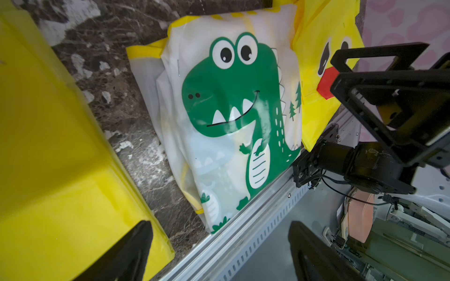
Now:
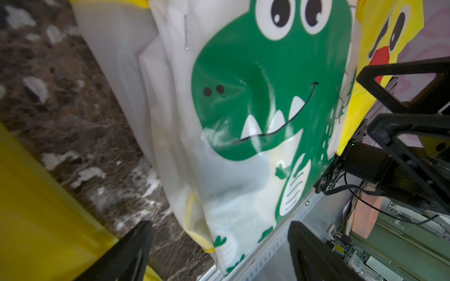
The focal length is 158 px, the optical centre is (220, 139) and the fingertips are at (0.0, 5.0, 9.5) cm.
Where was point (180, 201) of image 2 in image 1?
[177, 167]
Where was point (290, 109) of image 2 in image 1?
[242, 106]
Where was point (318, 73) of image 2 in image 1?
[258, 85]
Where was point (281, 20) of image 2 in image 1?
[227, 59]
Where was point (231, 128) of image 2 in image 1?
[206, 117]
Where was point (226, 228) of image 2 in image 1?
[209, 188]
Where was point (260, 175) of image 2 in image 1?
[228, 149]
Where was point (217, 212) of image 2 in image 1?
[201, 173]
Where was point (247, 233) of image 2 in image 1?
[226, 197]
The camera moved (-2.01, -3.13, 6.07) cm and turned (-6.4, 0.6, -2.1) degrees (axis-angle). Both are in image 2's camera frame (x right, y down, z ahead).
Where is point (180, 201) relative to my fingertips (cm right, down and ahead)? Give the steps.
In image 1: (177, 167)
Lens distortion: small
Corrected for the turn = (177, 167) rotated by (6.4, -0.6, 2.1) degrees = (175, 148)
Disparity in y = 148 − 201 = -53 px
Pixels from centre = 148 − 139 = 9 px
Depth = (focal length × move down − pixels from centre × move ahead) ÷ disparity = (158 × (-3.13) − 9 × 6.07) ÷ (-53) = (-494.54 − 54.63) ÷ (-53) = -549.17 ÷ (-53) = 10.4 cm
Right of the camera ≈ -2.6 cm
Down from the camera ≈ 3.8 cm
From the fingertips = (right, down, depth) − fingertips = (-2.6, 3.8, 10.4) − (0.0, 5.0, 9.5) = (-2.6, -1.2, 0.9) cm
Would the fingertips close on that exact spot? maybe
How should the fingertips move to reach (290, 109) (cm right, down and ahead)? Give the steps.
In image 1: (242, 106)
Lens distortion: small
Corrected for the turn = (242, 106) rotated by (6.4, -0.6, 2.1) degrees = (243, 88)
Disparity in x = 243 − 290 = -47 px
Pixels from centre = 243 − 220 = 23 px
Depth = (focal length × move right − pixels from centre × move ahead) ÷ disparity = (158 × (-2.01) − 23 × 6.07) ÷ (-47) = (-317.58 − 139.61) ÷ (-47) = -457.19 ÷ (-47) = 9.7 cm
Right of the camera = (x − centre x) × depth ÷ focal length = (290 − 220) × 9.7 ÷ 158 = 4.3 cm
Down from the camera = (y − centre y) × depth ÷ focal length = (109 − 139) × 9.7 ÷ 158 = -1.8 cm
From the fingertips = (right, down, depth) − fingertips = (4.3, -1.8, 9.7) − (0.0, 5.0, 9.5) = (4.3, -6.8, 0.2) cm
Would the fingertips close on that exact spot? no
